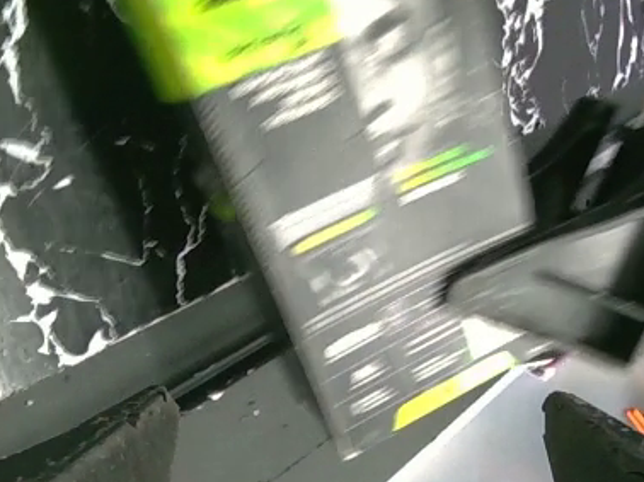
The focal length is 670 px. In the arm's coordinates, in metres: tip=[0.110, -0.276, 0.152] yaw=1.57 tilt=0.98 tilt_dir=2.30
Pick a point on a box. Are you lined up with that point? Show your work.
Box: pixel (321, 38)
Where the gripper would land if it went straight down: (68, 296)
Offset right in the image ≈ 0.045 m
Offset up in the image ≈ 0.086 m
Image right, in the arm's axes = (cos(yaw), sin(yaw)) = (cos(1.57), sin(1.57)) = (0.001, 1.000)
Image up, in the arm's axes = (-sin(yaw), cos(yaw)) = (-1.000, 0.001)
Move = offset right × image right + offset up × image up = 0.045 × (0.001, 1.000) + 0.086 × (-1.000, 0.001) = (-0.086, 0.045) m
Target = tip + move = (0.110, -0.276) + (-0.086, 0.045) = (0.024, -0.231) m
Length of the move = √((-0.086)² + 0.045²) = 0.097 m
Lined up (within 0.02 m)? 0.097 ≥ 0.02, so no
